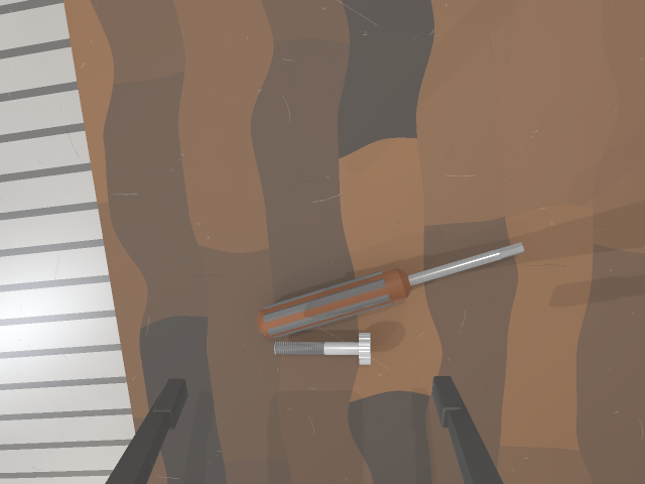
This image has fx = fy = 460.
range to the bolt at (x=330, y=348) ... 8.4 inches.
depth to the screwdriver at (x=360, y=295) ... 7.9 inches.
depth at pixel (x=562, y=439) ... 8.6 inches.
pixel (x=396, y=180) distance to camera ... 8.0 inches.
